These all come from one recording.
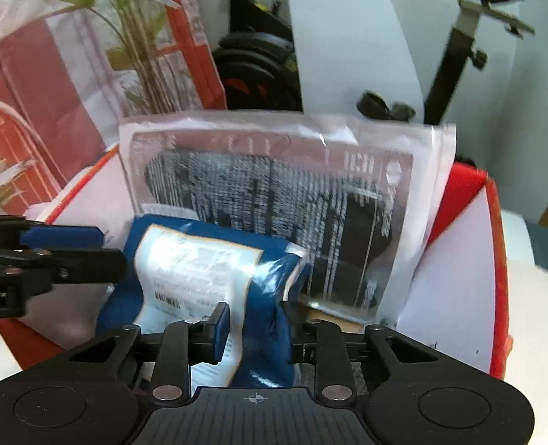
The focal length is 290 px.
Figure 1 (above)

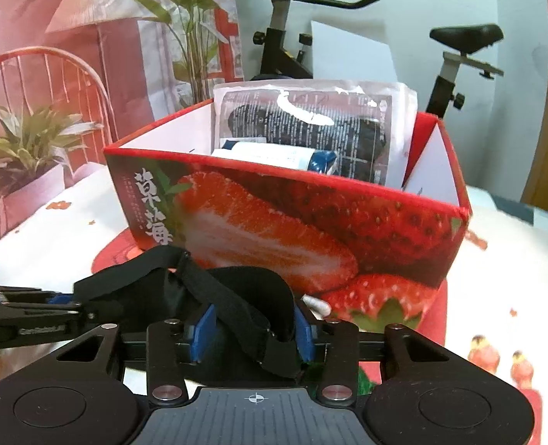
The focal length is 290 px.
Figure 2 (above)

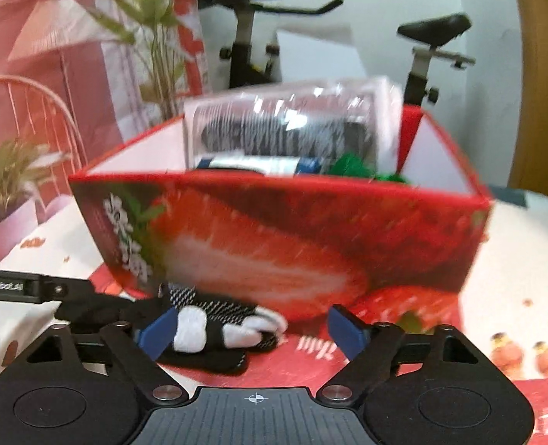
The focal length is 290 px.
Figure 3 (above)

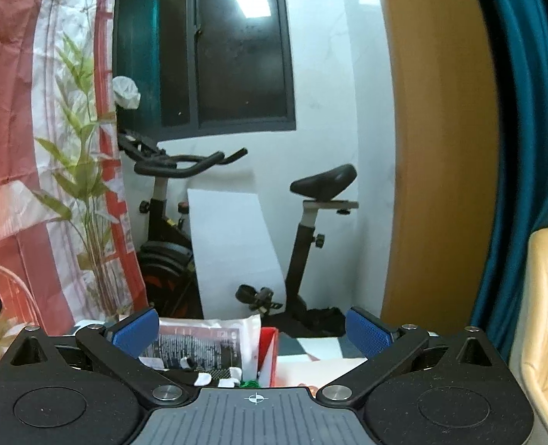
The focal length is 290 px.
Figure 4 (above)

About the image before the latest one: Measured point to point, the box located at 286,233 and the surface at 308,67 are 86 centimetres apart.
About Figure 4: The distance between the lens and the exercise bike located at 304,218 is 104 centimetres.
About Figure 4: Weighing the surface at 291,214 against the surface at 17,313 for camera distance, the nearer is the surface at 17,313.
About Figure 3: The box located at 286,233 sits 16 centimetres from the camera.
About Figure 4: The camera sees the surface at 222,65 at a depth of 130 centimetres.
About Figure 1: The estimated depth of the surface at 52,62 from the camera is 33 centimetres.
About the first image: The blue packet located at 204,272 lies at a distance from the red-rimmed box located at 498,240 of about 18 centimetres.
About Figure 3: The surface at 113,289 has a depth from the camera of 27 centimetres.
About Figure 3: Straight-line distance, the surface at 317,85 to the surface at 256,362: 28 centimetres.
